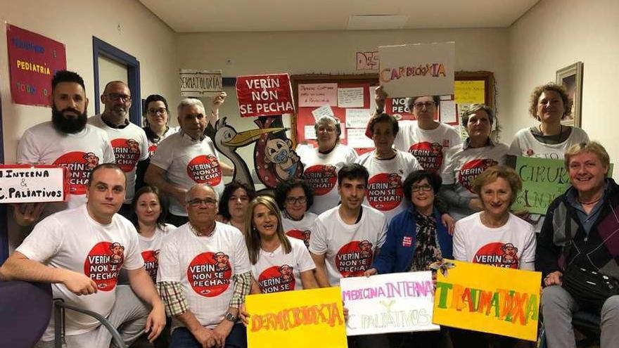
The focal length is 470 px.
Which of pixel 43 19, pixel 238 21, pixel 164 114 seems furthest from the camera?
pixel 238 21

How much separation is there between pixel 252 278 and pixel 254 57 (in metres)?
3.70

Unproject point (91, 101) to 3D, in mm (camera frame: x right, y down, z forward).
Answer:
(-1640, -546, 3555)

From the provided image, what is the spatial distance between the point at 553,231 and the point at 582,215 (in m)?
0.16

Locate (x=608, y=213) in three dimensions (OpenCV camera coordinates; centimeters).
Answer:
(146, 19, 231)

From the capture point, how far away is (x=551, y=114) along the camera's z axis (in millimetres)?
2846

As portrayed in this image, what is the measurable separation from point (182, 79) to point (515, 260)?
235 centimetres

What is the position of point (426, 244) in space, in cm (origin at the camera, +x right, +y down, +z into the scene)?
(65, 39, 260)

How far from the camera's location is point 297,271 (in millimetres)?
2490

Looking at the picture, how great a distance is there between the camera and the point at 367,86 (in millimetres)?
5609

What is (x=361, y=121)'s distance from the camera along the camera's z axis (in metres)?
5.68

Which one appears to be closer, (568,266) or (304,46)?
(568,266)

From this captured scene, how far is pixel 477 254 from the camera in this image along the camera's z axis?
2.41 m

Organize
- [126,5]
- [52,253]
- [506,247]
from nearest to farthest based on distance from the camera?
[52,253]
[506,247]
[126,5]

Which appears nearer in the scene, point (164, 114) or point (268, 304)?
point (268, 304)

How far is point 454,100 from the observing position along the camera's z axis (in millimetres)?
5531

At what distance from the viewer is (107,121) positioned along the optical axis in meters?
3.05

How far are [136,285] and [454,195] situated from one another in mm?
1914

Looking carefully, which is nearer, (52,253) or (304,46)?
(52,253)

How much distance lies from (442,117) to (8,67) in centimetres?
441

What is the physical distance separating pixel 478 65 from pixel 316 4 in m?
2.19

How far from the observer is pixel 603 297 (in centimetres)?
218

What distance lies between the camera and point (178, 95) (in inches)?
221
